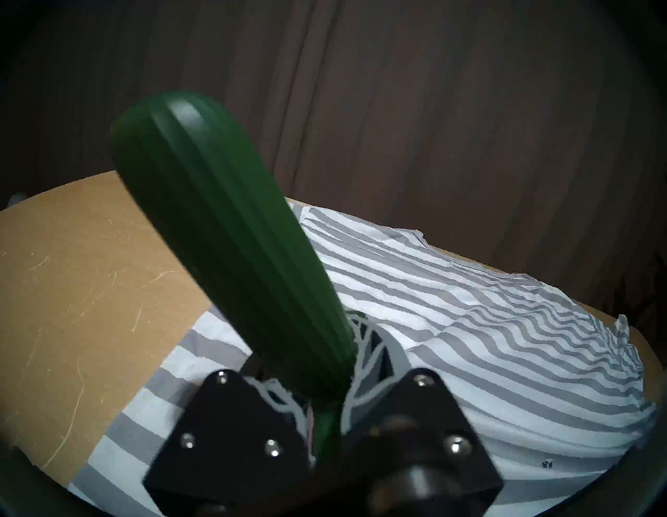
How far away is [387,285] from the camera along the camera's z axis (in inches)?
10.73

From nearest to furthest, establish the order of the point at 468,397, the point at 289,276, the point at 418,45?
1. the point at 289,276
2. the point at 468,397
3. the point at 418,45

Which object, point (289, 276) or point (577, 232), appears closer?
point (289, 276)

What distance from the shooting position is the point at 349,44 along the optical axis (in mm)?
772

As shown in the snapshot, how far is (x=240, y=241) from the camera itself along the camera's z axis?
5.8 centimetres

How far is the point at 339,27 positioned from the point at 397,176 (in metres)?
0.561

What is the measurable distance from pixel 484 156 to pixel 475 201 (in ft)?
0.563

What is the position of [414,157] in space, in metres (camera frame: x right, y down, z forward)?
(0.318, -0.371, 0.915)

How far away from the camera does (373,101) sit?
0.849 meters

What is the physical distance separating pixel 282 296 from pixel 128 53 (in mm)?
1432

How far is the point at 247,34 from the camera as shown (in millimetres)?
777

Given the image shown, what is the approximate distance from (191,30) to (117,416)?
4.051 feet

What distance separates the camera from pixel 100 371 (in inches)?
4.39

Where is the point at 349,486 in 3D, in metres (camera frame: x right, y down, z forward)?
(0.004, 0.047, 0.045)

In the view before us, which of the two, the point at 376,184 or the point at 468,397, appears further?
the point at 376,184

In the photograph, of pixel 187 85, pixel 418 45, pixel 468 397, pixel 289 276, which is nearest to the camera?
pixel 289 276

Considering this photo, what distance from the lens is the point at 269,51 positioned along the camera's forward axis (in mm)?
800

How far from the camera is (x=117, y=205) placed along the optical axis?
0.258 metres

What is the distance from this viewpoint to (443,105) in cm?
82.4

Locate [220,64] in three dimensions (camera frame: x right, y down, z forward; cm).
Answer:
(-40.5, -71.6, 83.4)

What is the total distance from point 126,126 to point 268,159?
3.300 ft

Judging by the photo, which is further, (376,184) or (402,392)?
(376,184)

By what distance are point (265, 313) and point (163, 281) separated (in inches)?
6.40
